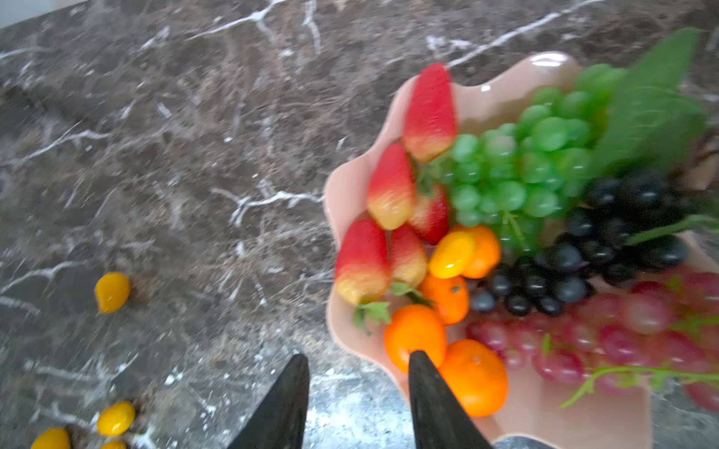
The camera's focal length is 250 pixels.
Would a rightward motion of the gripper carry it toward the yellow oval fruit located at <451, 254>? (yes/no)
Yes
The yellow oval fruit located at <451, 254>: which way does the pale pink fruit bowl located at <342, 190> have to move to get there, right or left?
right
